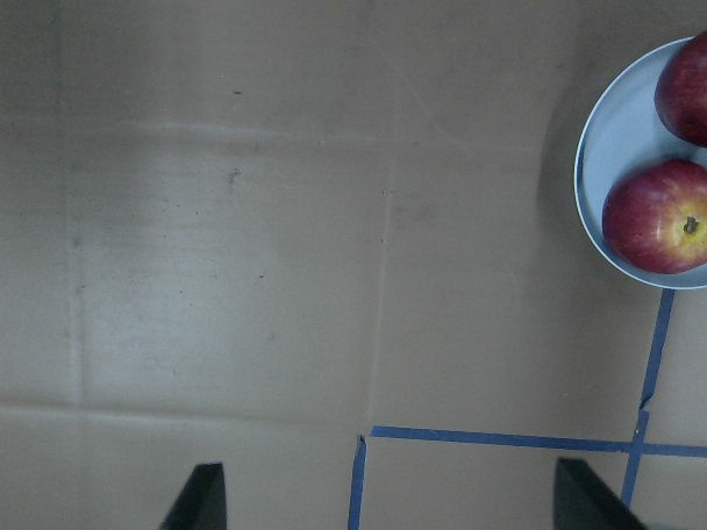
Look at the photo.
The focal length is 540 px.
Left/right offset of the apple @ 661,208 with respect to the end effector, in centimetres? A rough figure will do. The lateral move that lines the hand up with the apple @ 661,208 is 19 centimetres right.
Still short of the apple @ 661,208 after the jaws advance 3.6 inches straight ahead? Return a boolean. True
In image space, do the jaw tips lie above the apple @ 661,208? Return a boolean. False.
